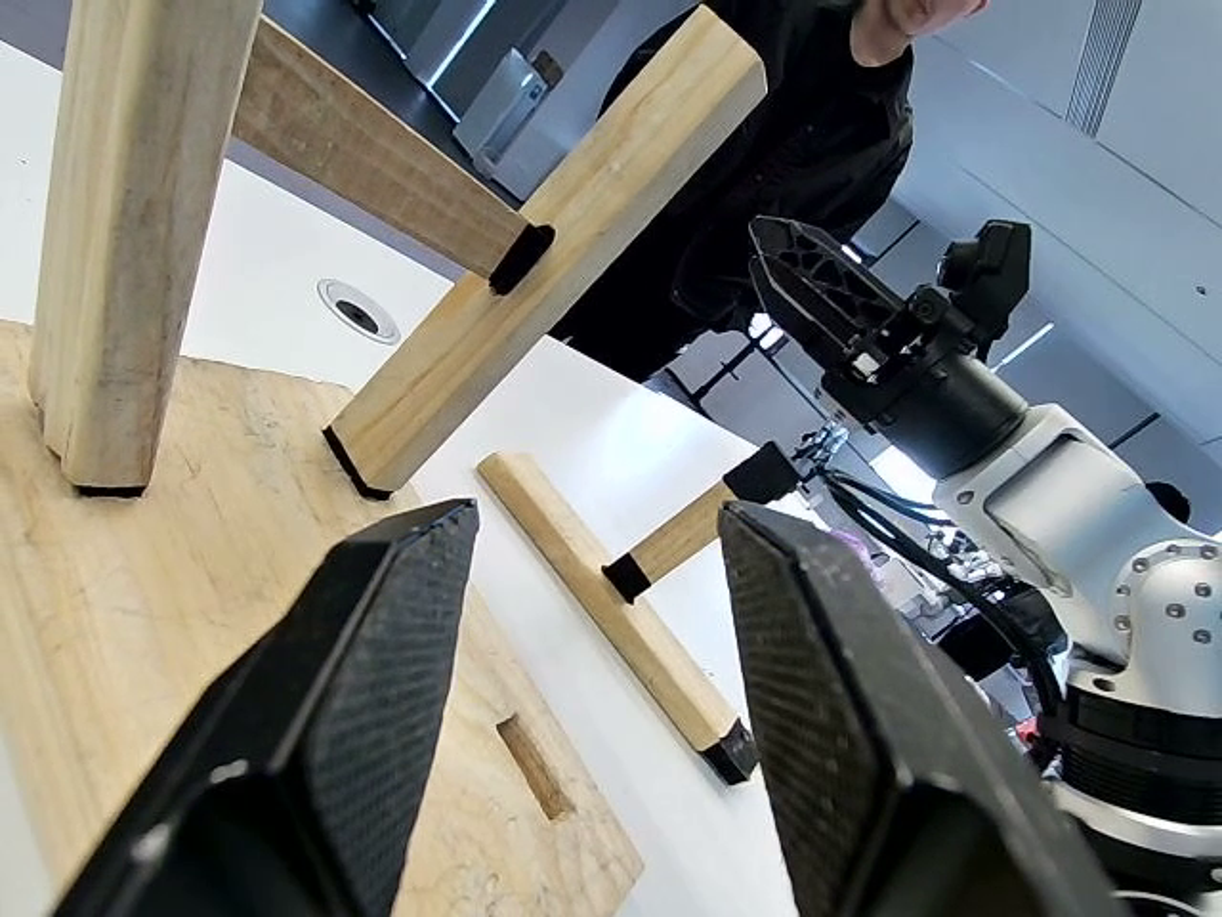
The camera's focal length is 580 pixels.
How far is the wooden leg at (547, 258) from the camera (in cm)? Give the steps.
True span: about 21.1 cm
Edge pixels: (354, 478), (741, 40)
Span in the image = sqrt((741 - 354)^2 + (478 - 40)^2) = 584 px
Distance from the camera = focal length * true span / span in the image = 580 * 21.1 / 584 = 21.0 cm
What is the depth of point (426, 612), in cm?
7.8
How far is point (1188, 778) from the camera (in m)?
0.22
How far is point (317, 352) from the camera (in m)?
0.32
